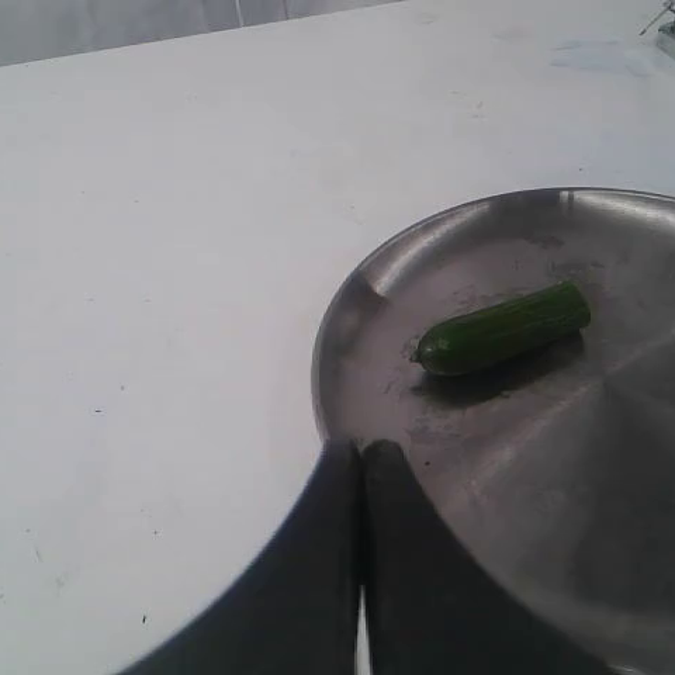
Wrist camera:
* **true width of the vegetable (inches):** 1
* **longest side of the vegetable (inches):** 3
